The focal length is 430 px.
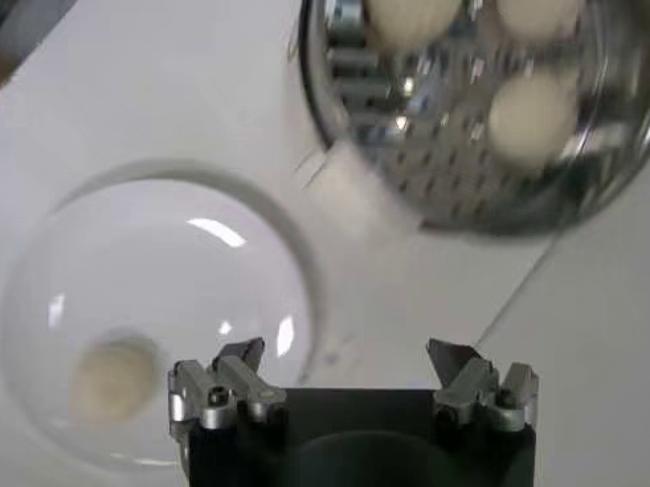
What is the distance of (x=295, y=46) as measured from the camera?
473mm

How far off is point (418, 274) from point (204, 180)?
0.279 meters

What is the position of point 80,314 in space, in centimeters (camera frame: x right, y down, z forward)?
(-25.7, 7.4, 45.2)

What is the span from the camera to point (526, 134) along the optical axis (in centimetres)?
34.6

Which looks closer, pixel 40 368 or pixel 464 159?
pixel 464 159

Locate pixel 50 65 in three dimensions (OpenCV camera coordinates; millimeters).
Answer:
(-270, -175, 425)

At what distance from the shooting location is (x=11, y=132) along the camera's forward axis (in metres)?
0.423

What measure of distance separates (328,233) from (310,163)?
0.273 feet

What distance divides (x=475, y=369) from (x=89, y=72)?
1.485 feet

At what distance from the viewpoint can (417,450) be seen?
12.9 cm

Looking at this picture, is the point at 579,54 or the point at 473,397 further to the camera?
the point at 579,54

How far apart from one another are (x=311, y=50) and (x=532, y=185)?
0.219 m

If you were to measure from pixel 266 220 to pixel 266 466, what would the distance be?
0.380 metres

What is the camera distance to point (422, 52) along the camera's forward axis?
35.7 centimetres

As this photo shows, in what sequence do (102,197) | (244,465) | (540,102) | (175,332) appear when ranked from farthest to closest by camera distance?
(175,332), (102,197), (540,102), (244,465)

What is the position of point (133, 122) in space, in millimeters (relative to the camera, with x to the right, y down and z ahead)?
(-198, -125, 447)

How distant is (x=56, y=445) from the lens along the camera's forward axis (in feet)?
1.482

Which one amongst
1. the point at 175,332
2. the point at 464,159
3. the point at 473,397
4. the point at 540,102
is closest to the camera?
the point at 473,397

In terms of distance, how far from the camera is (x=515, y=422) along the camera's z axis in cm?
14.3

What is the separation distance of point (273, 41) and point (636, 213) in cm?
52.3

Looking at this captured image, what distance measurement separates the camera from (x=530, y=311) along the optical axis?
1.869 feet

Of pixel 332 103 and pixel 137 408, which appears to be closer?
pixel 332 103

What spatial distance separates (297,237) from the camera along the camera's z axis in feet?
1.639
